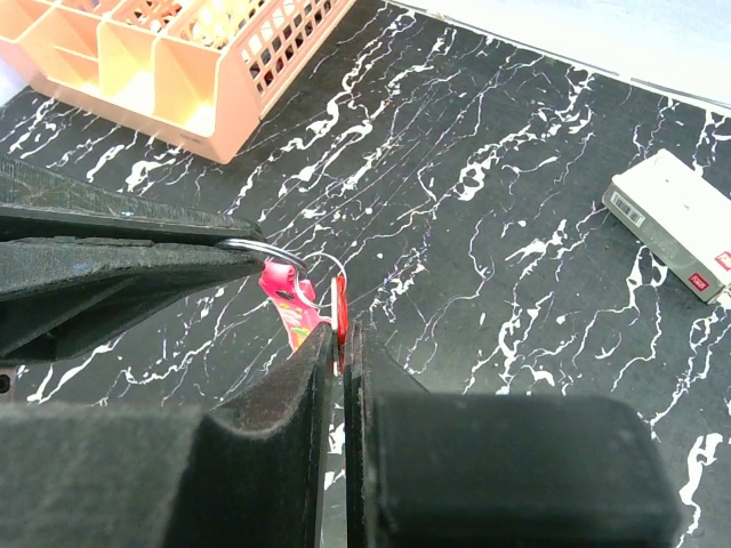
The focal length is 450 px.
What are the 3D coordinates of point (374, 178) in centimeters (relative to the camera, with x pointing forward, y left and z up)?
(43.2, -0.7, 9.6)

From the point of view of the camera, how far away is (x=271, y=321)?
38.3 cm

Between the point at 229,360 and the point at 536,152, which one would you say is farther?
the point at 536,152

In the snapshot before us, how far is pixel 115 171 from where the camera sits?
487 mm

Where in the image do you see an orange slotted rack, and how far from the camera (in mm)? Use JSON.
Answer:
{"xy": [170, 57], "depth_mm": 447}

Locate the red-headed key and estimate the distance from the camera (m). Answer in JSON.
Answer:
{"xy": [340, 309], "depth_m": 0.135}

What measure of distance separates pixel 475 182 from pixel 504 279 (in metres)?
0.100

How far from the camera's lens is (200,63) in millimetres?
435

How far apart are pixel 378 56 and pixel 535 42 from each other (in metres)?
0.170

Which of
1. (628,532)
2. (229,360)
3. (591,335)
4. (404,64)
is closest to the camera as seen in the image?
(628,532)

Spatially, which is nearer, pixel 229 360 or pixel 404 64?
pixel 229 360

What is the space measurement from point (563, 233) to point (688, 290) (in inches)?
3.96

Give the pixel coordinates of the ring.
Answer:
(266, 247)

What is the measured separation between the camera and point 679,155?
394 millimetres

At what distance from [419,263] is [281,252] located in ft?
0.840

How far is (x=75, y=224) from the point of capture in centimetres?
11.3

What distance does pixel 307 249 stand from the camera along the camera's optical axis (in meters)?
0.408

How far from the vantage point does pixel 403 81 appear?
482 mm

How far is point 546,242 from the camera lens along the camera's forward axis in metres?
0.377

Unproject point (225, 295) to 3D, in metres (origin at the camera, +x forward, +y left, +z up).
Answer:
(0.401, 0.126, -0.015)

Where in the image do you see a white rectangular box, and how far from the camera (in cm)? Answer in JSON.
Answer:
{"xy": [675, 223], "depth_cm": 33.1}
